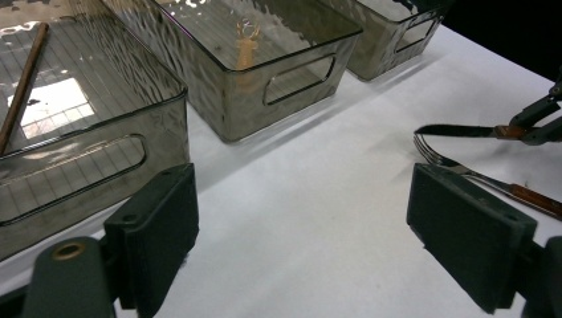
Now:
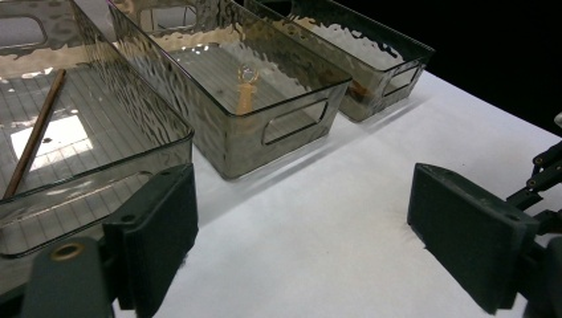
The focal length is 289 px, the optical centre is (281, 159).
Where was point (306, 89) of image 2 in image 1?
[312, 44]
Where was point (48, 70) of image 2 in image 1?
[29, 25]
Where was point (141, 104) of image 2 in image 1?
[130, 60]
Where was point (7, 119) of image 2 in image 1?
out of view
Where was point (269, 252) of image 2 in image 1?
[272, 218]
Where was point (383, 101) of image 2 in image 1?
[395, 57]
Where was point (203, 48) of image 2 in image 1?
[199, 0]
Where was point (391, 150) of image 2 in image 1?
[402, 111]
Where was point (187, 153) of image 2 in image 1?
[181, 112]
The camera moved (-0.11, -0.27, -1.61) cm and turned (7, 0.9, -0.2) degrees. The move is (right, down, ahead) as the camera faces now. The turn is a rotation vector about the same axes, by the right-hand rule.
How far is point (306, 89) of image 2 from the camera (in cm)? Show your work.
In image 1: (312, 44)
Lens distortion: small
Without the rotation = (312, 44) rotated by (-7, -0.9, 0.2) degrees = (307, 83)
Parallax in y = 83 - 89 = -6 px, too small to triangulate
Depth ≈ 35.3 cm
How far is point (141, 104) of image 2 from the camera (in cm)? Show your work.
In image 1: (130, 60)
Lens distortion: small
Without the rotation = (130, 60) rotated by (-7, -0.9, 0.2) degrees = (130, 97)
Parallax in x = 130 - 141 = -11 px
Pixels from centre = 130 - 281 = -151 px
Depth = (focal length · move right - pixels from centre · move ahead) / parallax = (289 · (-0.11) - (-151) · (-1.61)) / (-11) = (-31.79 - 243.11) / (-11) = -274.9 / (-11) = 25.0 cm
